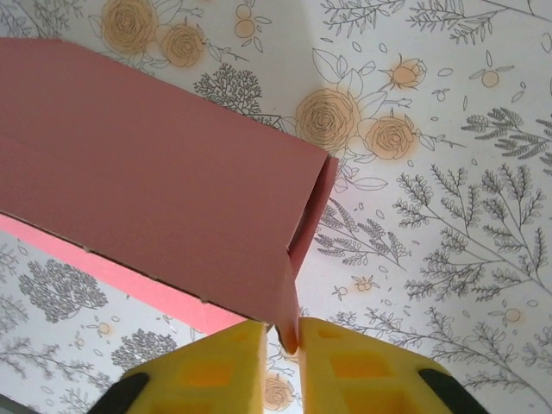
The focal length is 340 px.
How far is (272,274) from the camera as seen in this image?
107 mm

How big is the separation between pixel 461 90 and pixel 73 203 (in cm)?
21.0

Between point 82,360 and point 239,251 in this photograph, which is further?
point 82,360

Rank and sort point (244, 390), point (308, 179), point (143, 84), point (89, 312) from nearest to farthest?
1. point (244, 390)
2. point (308, 179)
3. point (143, 84)
4. point (89, 312)

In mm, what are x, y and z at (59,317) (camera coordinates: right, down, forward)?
(-176, 89, 267)

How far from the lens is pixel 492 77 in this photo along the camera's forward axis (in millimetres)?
196

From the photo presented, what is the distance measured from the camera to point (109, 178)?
12.3 cm

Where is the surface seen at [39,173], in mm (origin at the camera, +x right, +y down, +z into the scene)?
(-82, -11, 114)

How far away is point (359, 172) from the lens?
0.22 metres

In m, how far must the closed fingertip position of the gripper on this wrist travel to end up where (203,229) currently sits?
0.04

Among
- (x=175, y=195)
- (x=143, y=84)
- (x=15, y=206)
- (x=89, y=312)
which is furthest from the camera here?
(x=89, y=312)

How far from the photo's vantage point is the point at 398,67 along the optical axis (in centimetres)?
20.3

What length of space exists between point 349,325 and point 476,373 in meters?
0.09

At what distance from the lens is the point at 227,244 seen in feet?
0.37

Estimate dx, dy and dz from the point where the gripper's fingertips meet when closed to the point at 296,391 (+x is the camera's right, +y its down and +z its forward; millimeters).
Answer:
(12, 100, 152)

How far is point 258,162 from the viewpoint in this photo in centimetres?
17.0

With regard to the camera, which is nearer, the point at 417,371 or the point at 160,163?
the point at 417,371

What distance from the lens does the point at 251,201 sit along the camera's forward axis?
0.459 ft

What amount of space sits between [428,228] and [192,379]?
18.5cm

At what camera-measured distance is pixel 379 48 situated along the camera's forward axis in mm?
203

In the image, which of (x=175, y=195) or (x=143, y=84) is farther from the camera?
(x=143, y=84)

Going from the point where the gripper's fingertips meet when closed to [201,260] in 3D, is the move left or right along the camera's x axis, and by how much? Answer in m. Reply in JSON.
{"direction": "left", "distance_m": 0.025}

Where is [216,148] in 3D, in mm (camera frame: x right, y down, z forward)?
(-31, -29, 168)

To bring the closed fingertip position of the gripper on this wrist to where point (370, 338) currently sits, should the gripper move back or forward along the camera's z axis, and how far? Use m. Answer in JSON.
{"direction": "back", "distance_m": 0.017}

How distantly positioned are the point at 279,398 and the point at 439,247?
159mm

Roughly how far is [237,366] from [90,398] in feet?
0.93

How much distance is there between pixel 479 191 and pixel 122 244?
20.3cm
